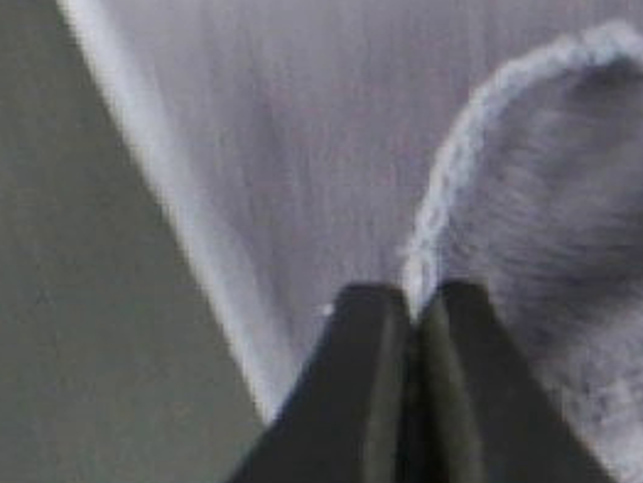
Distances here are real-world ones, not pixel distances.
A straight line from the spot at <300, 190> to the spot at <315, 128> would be 16mm long.
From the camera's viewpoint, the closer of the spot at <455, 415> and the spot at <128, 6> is the spot at <455, 415>.
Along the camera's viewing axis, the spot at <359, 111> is 283mm out.
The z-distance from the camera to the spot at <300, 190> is 290mm.
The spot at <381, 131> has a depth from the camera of 285mm.
